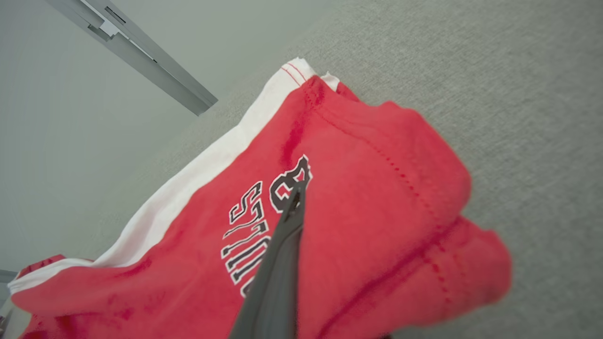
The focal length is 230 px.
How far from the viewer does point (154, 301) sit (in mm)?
124

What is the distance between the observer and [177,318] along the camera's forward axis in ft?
0.361

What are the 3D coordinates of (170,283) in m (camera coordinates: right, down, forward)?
(-0.072, 0.063, 0.125)

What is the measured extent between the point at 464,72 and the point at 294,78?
0.099m

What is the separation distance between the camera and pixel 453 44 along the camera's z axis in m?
0.137

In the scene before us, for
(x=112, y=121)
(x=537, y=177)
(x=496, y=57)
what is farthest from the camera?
(x=112, y=121)

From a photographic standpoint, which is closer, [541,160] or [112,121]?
[541,160]

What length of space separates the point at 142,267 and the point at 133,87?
1.694 ft

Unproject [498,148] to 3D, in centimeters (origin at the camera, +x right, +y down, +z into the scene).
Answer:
(8.5, -0.8, 9.9)

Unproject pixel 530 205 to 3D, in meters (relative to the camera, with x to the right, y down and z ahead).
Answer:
(0.087, 0.014, 0.085)

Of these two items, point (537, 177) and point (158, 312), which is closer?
point (537, 177)

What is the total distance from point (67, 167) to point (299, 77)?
0.757m

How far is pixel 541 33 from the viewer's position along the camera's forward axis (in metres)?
0.113

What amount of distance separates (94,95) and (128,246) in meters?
0.518

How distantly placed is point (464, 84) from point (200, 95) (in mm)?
570

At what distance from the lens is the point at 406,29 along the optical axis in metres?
0.163

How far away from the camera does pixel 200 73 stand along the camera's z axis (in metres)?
0.525

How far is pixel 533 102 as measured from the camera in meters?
0.101

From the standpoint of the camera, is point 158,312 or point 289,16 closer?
point 158,312

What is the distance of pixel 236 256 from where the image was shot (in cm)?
10.8

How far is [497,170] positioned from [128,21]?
0.589 metres

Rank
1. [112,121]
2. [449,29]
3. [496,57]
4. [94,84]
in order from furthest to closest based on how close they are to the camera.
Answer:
[112,121] > [94,84] > [449,29] > [496,57]

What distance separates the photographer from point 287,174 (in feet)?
0.392
